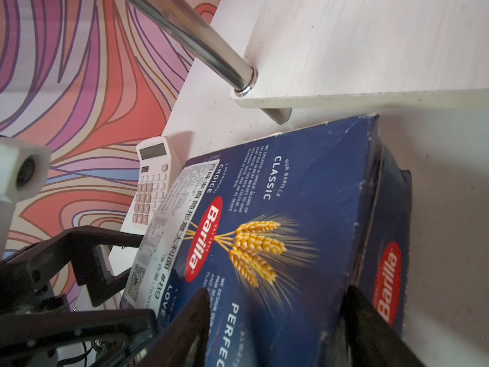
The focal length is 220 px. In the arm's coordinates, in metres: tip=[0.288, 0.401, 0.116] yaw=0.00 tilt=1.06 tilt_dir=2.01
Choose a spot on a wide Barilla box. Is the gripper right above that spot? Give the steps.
Wide Barilla box: at (279, 223)
Spot straight below the gripper: (279, 299)
Gap right in the image: about -0.005 m
Gap up in the image: about 0.033 m
Image right, in the arm's axes = (cos(yaw), sin(yaw)) = (cos(0.00), sin(0.00)) = (1.000, 0.000)
Image up, in the arm's axes = (-sin(yaw), cos(yaw)) = (0.000, 1.000)
Move = gap right * image right + gap up * image up = -0.005 * (1.000, 0.000) + 0.033 * (0.000, 1.000) = (-0.005, 0.033) m
Goal = tip + move = (0.288, 0.401) + (-0.005, 0.033) = (0.283, 0.434) m
Distance to move = sqrt((-0.005)^2 + 0.033^2) = 0.033 m
Lined up (within 0.02 m)? 0.033 >= 0.02, so no
